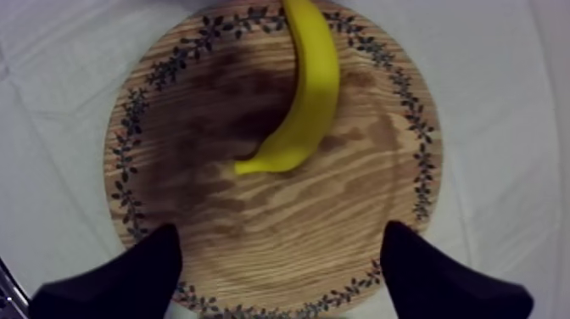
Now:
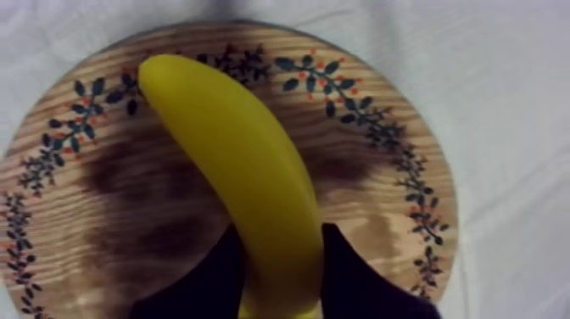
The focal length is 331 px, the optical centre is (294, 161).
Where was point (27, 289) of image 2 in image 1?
[124, 173]
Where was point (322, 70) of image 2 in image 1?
[345, 20]
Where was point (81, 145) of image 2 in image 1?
[201, 55]
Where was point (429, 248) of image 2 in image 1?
[422, 144]
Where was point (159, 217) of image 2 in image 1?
[245, 107]
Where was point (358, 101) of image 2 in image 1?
[365, 38]
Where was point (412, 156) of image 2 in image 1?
[402, 75]
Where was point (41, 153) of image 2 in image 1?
[170, 59]
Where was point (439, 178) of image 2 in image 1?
[421, 92]
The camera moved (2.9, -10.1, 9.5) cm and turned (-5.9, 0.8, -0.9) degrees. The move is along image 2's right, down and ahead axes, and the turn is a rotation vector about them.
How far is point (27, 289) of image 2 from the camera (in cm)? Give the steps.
Same point in image 1: (124, 173)
Lens distortion: too large to triangulate
Depth ≈ 14.9 cm
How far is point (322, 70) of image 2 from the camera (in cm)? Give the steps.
Same point in image 1: (345, 20)
Lens distortion: too large to triangulate
Depth ≈ 14.8 cm
